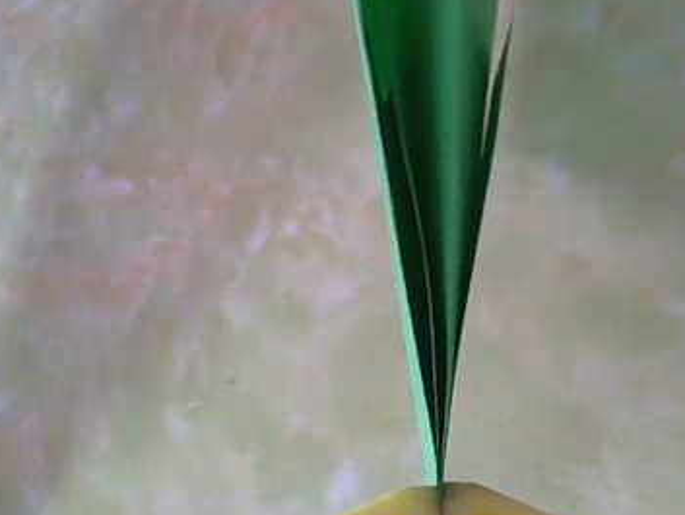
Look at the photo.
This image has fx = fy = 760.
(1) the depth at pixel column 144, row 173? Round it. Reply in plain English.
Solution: Somewhere near 30 cm.
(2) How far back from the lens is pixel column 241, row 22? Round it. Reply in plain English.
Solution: Around 27 cm.
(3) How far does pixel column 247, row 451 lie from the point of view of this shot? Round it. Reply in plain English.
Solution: Somewhere near 26 cm.
